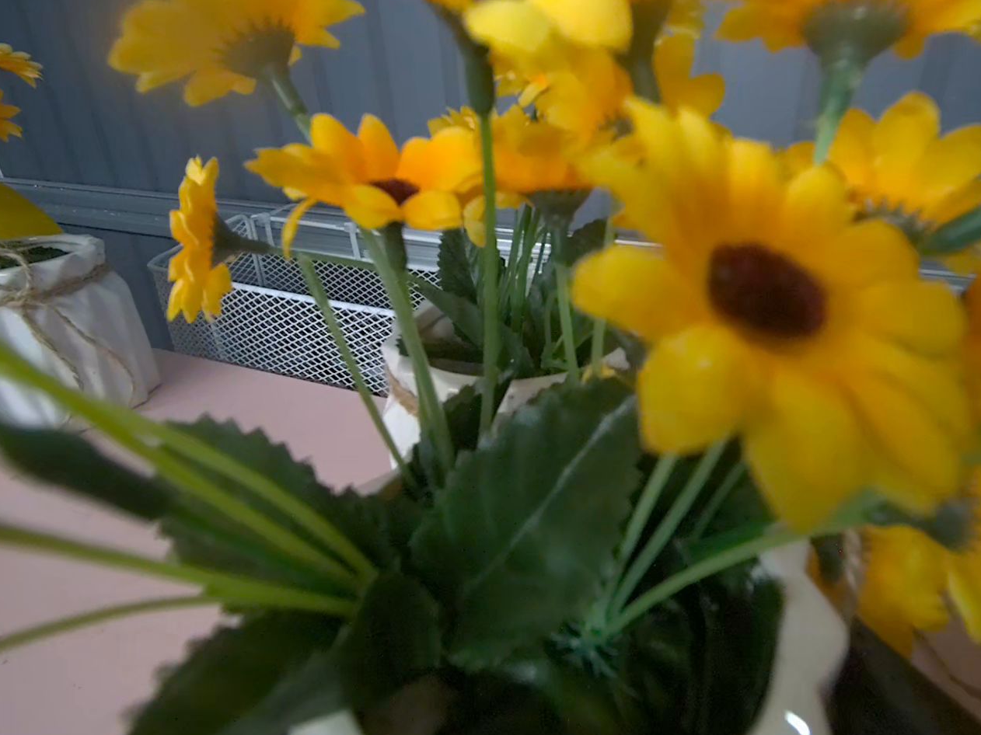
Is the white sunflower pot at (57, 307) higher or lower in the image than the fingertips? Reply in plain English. In the image, the white sunflower pot at (57, 307) appears higher than the fingertips.
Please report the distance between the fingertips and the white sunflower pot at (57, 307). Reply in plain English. Looks like 297mm.
